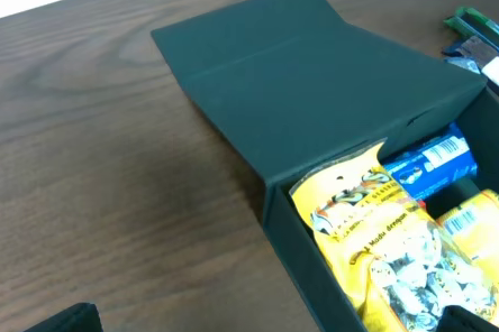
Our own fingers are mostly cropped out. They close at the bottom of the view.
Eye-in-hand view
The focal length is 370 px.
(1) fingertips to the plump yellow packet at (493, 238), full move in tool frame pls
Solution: right: 166 mm, then down: 72 mm, then forward: 152 mm
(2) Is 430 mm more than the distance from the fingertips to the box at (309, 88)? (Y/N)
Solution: Y
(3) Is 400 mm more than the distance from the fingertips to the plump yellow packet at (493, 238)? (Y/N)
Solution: Y
